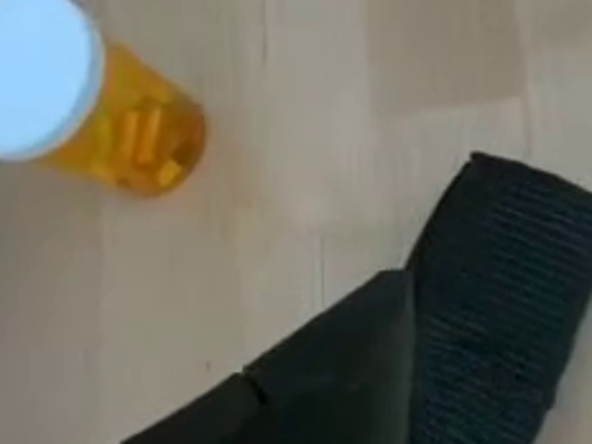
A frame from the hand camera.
Tell me how far into the scene the surface at (x=182, y=218) sits, measured from the camera. In mm, please. Just the number.
Answer: 274
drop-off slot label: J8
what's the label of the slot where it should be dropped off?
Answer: the drop-off slot is labelled J8.
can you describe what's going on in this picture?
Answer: an orange see-through pill bottle with a white cap is lying on a pale wooden surface, and it has some small pieces inside. dark gripper parts, one with a ridged texture, come in from the bottom and right. the image is a bit blurry.
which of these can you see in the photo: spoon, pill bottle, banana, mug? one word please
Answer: bottle
Find the depth of the surface at (x=417, y=39). In mm, please. Just the number.
Answer: 257
I need the depth offset of the surface at (x=31, y=287) relative to the surface at (x=503, y=429), please. In mm, please. Just the number.
Answer: 92
Which one is less deep in the scene, the surface at (x=182, y=310) or the point located at (x=486, y=348)?
Answer: point located at (x=486, y=348)
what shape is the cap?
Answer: round
